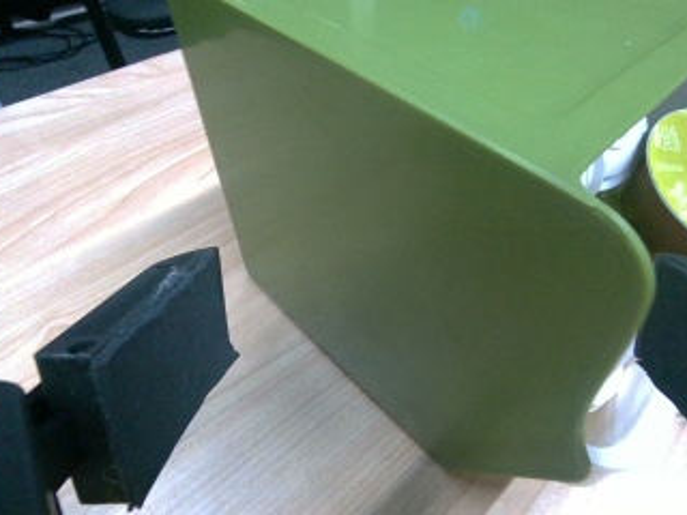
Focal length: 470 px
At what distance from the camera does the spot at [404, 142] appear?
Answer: Roughly 0.084 metres.
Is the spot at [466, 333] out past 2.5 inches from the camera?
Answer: yes
